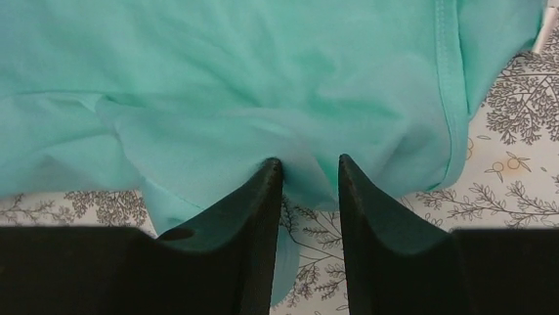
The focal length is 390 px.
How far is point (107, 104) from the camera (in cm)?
28.5
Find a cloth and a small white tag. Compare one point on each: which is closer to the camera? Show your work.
Cloth: at (202, 26), depth ≈ 27.3 cm
Small white tag: at (550, 17), depth ≈ 22.5 cm
Depths: 22.5 < 27.3
Answer: small white tag
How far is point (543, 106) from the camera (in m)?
0.227
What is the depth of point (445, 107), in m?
0.218
